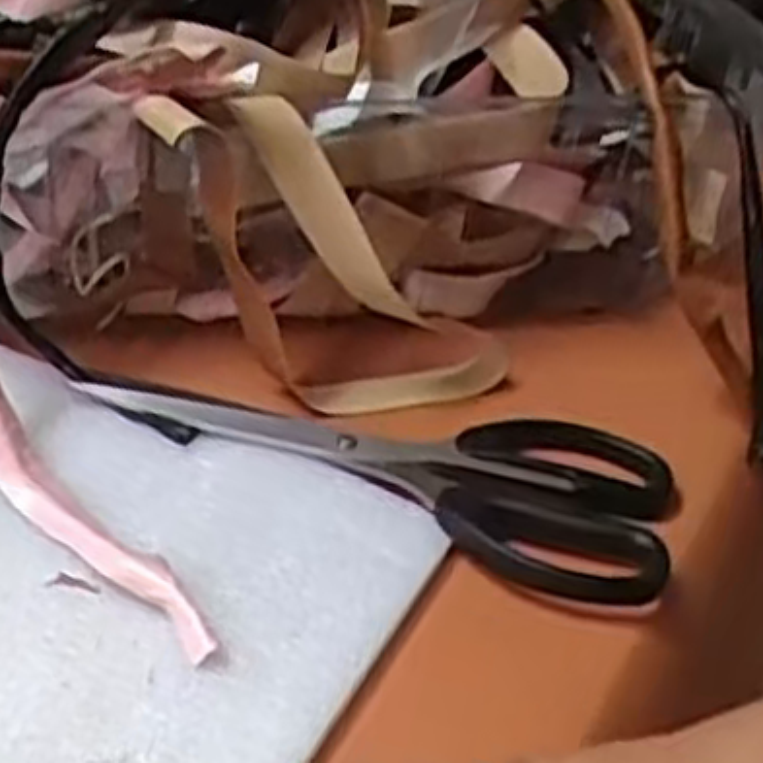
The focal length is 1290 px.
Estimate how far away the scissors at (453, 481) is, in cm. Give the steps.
Opposite edges: (76, 387), (653, 534)
Real span across the view ≈ 19.5 cm
Apparent span = √((653 - 76)² + (534 - 387)²) = 595 px
Distance from the camera = focal length · real span / apparent span = 1290 · 19.5 / 595 = 42.3 cm
